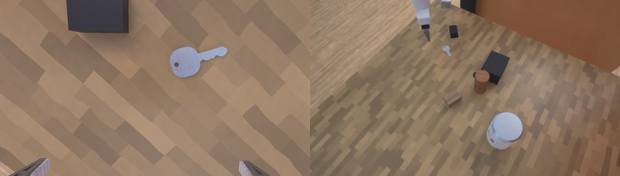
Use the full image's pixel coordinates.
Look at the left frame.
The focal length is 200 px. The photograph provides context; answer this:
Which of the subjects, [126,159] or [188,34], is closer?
[188,34]

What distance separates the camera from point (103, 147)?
0.20 meters

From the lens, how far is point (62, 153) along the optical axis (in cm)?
19.9

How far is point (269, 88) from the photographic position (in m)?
0.18

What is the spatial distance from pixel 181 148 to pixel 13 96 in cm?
17.1

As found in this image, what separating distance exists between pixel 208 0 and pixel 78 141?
0.18 metres

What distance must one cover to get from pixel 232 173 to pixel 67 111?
0.569 feet

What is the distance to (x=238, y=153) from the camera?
0.623 ft

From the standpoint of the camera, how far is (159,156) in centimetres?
19.5

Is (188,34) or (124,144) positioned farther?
(124,144)

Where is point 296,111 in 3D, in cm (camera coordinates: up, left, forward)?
(-2.2, -13.0, 17.9)

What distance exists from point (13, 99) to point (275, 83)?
0.804ft

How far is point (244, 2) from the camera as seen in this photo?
0.534 ft

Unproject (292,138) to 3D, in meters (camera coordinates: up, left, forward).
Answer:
(-0.047, -0.130, 0.184)

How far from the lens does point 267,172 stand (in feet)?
0.63

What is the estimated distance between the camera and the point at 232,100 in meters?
0.18
